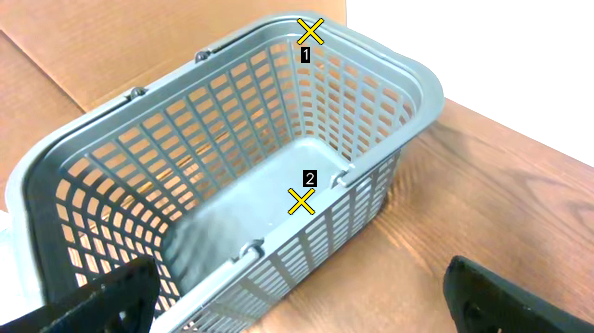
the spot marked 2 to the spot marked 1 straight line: 289 millimeters
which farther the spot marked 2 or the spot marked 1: the spot marked 2
